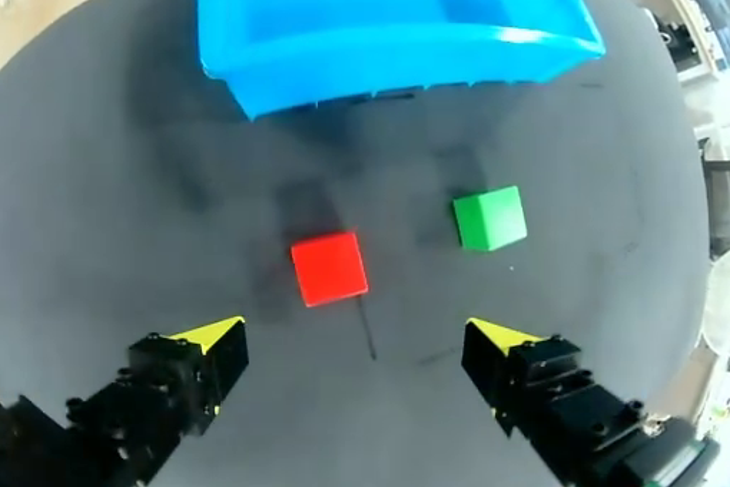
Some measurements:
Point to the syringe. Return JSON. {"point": null}
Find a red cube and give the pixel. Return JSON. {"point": [328, 268]}
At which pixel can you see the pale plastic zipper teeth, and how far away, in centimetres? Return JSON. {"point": null, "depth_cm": null}
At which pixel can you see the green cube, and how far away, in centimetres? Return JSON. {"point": [491, 219], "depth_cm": 14.5}
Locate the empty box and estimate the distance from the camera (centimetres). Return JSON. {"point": [314, 78], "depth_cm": 12.5}
